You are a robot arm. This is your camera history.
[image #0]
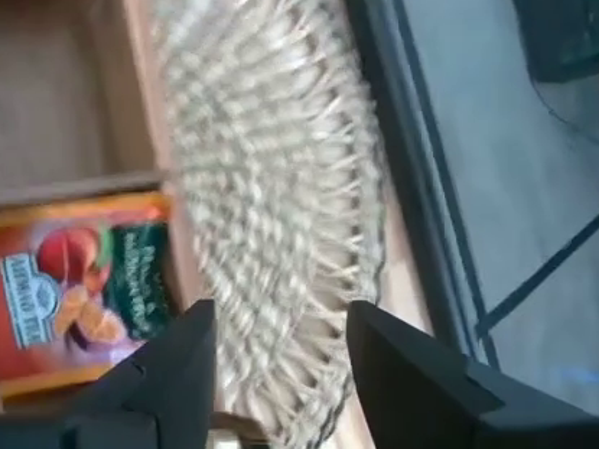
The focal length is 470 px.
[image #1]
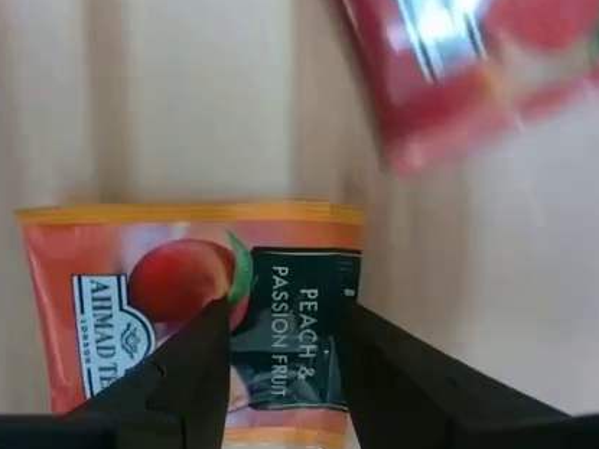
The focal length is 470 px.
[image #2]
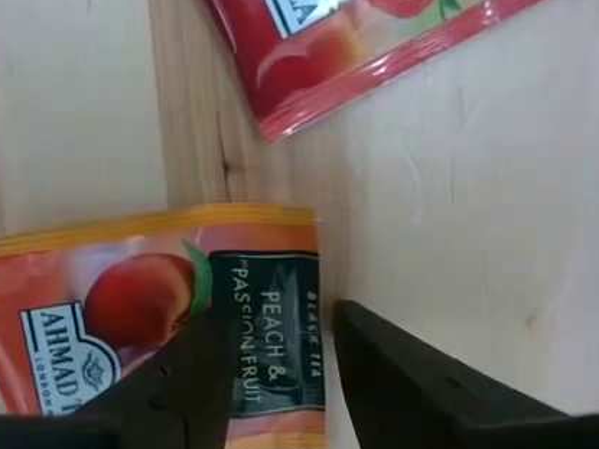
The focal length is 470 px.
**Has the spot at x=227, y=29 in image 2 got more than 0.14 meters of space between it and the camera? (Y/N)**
N.

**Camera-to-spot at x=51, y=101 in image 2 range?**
0.07 meters.

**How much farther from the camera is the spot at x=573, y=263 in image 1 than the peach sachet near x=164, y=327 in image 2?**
0.03 meters.

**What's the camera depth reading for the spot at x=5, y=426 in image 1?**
0.03 meters.

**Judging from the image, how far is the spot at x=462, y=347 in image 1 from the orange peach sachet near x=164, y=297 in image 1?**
0.07 meters.

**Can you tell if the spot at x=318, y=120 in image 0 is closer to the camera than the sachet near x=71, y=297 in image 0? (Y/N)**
N.

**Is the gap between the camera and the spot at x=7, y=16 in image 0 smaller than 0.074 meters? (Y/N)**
N.

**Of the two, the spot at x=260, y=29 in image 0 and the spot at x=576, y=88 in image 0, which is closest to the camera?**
The spot at x=260, y=29 in image 0.

